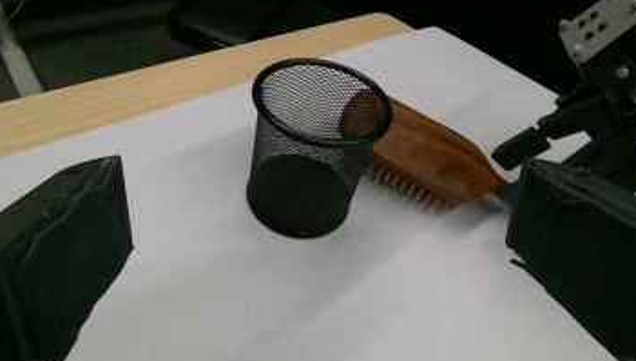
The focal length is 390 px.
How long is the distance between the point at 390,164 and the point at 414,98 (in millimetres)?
169

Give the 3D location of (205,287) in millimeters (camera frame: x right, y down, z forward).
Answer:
(-72, 69, 250)

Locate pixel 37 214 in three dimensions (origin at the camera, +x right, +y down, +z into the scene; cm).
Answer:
(-4.7, 0.6, 6.3)

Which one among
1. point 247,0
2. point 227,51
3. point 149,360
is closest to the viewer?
point 149,360

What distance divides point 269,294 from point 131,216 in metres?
0.113

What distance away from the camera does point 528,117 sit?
47.2 cm

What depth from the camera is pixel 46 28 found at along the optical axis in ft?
4.801

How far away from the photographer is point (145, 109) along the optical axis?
379mm

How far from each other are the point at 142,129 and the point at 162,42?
4.631 feet

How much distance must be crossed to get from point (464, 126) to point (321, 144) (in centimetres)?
26.8

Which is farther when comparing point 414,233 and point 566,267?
point 414,233

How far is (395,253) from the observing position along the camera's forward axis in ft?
0.987

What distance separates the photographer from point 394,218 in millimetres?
324

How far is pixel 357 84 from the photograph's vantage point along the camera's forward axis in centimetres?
27.7

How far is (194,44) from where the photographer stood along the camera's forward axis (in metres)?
0.903

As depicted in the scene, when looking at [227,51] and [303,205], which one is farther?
[227,51]

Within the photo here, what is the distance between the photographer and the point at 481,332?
27.0cm

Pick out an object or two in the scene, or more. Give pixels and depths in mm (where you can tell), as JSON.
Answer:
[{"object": "hairbrush", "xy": [430, 156], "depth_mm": 317}, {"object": "mesh cup", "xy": [318, 146]}]
